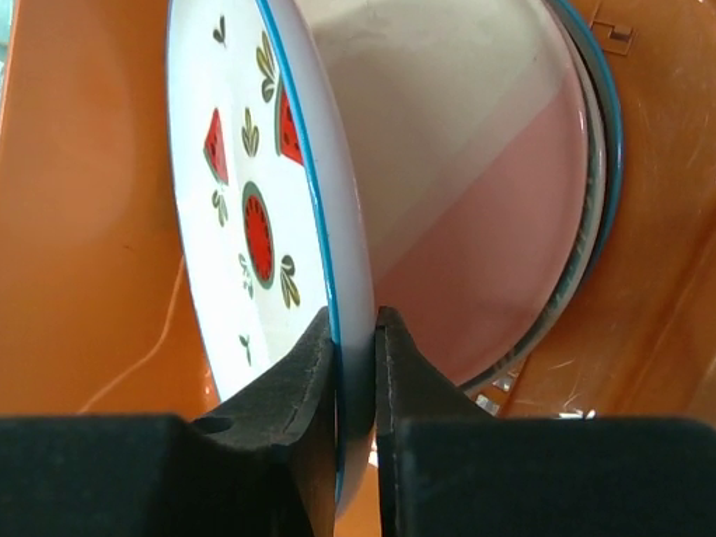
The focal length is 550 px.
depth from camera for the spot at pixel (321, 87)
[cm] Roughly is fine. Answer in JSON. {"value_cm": 12}
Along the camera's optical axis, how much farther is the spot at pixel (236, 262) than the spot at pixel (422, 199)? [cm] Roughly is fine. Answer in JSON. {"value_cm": 3}
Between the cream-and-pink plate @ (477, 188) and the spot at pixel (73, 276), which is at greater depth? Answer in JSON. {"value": "spot at pixel (73, 276)"}
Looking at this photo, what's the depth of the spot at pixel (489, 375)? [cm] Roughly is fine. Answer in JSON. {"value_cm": 22}
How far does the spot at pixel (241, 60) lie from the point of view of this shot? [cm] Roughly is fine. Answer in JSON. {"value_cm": 20}
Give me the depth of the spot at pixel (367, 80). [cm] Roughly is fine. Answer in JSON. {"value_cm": 23}
